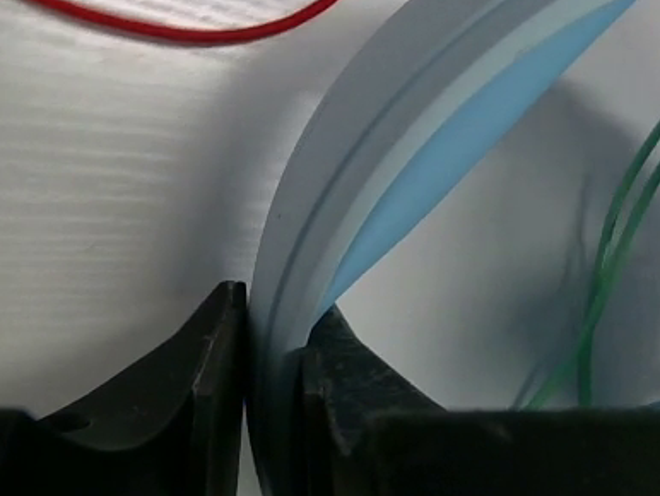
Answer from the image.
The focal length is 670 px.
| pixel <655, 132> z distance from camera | 22.9cm |
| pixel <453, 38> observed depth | 9.2cm |
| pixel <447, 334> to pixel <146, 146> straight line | 9.9cm |
